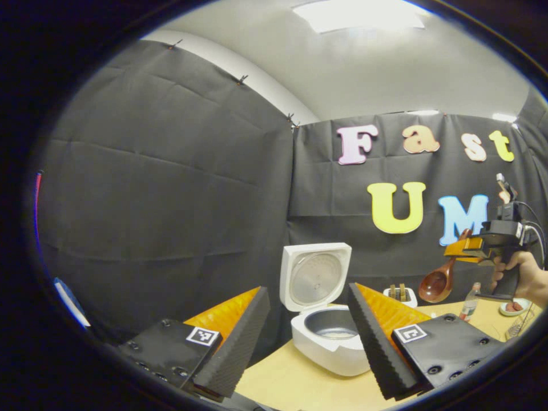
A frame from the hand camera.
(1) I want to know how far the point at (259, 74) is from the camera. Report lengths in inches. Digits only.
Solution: 97.3
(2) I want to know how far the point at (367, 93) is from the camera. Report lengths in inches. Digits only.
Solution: 88.7
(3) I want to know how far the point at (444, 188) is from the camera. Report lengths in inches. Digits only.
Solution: 27.0
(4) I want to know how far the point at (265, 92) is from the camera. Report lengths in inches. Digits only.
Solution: 100.5
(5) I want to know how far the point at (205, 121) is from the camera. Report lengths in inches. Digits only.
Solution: 29.6
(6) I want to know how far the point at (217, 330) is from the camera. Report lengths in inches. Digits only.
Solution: 3.2
